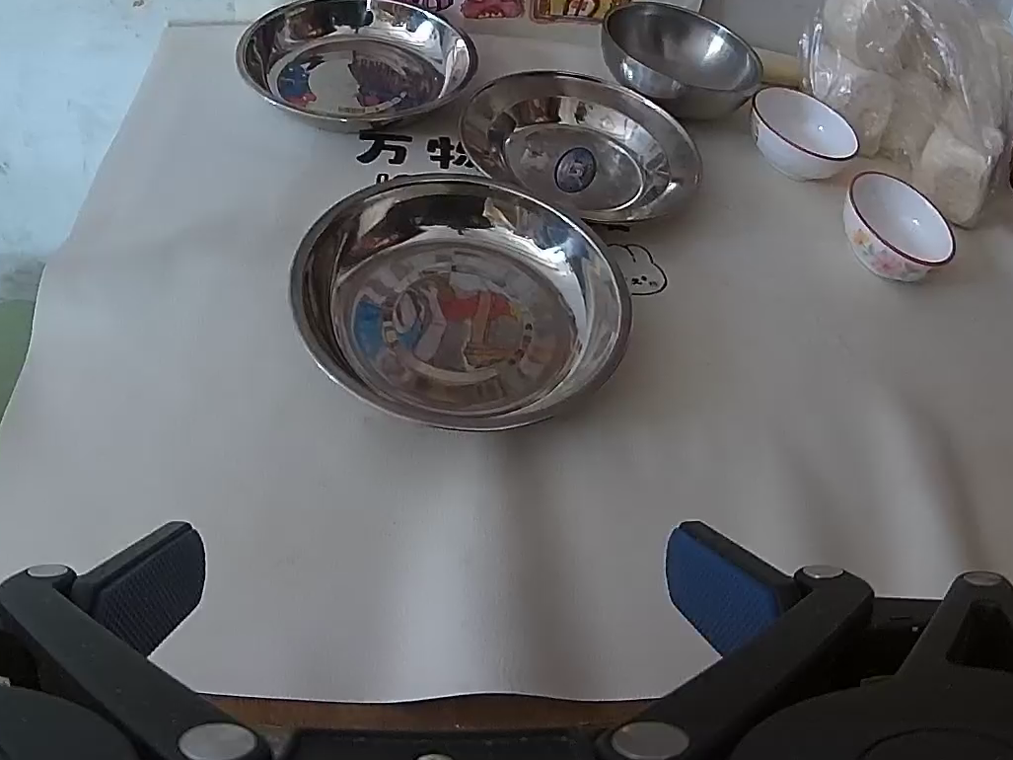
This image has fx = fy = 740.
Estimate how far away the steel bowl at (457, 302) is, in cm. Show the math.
Actual span ≈ 16.5 cm
Edge pixels: (295, 256), (624, 350)
Apparent span = √((624 − 295)² + (350 − 256)²) = 342 px
Depth = focal length × actual span / apparent span = 740 × 16.5 / 342 = 35.7 cm
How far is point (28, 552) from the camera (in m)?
0.281
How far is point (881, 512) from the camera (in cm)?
32.5
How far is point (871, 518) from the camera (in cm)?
32.3
